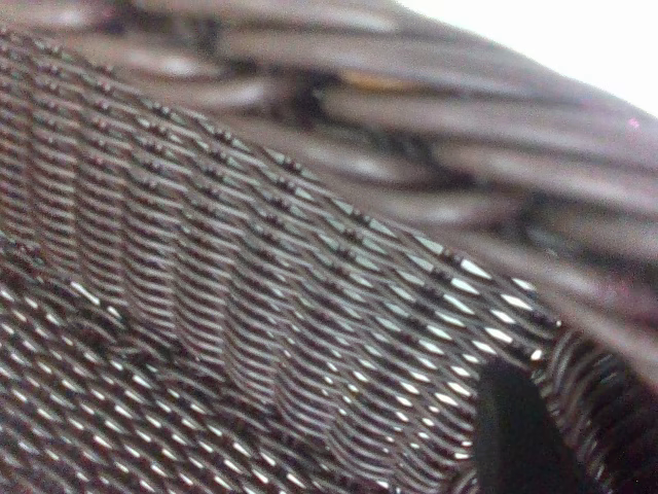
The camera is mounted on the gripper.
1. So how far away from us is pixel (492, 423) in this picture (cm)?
I'd estimate 10.5 cm.
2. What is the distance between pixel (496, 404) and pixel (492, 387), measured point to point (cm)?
Somewhere around 0.7 cm.
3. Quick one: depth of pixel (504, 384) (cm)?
I'd say 11.3 cm.
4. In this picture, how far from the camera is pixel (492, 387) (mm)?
About 113 mm.
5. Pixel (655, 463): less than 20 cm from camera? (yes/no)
Yes
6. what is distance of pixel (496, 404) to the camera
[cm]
Roughly 10.7 cm.
